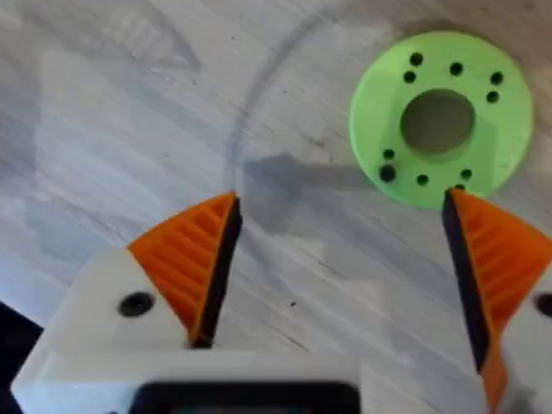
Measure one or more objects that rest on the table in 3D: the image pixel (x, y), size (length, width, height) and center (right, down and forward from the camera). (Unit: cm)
green plastic ring: [499, 140]; [8.5, 8.2, 2.4]; [8.0, -4.3, 21.7] cm

